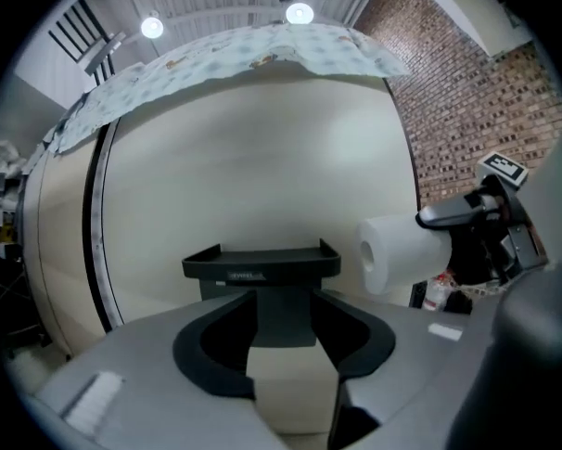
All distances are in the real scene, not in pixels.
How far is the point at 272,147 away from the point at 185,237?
0.769 feet

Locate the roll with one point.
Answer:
(405,251)

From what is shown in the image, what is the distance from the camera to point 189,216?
241 millimetres

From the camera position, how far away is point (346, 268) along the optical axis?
22.5cm

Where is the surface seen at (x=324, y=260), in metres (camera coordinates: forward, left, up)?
(0.128, -0.041, -0.034)

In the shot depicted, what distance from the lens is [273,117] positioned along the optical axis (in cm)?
23.0

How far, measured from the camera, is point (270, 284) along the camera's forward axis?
13.5 centimetres

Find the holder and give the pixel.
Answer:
(261,263)

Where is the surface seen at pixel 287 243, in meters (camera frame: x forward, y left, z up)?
(0.230, -0.010, -0.031)

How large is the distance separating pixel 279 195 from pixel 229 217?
0.095m

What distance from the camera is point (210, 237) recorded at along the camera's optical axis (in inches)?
9.37

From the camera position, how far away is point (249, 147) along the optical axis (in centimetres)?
23.3

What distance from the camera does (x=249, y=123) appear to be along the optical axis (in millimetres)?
233

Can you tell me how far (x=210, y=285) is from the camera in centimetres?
14.0

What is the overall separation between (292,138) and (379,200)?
0.638 ft

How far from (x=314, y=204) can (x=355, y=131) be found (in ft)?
0.565
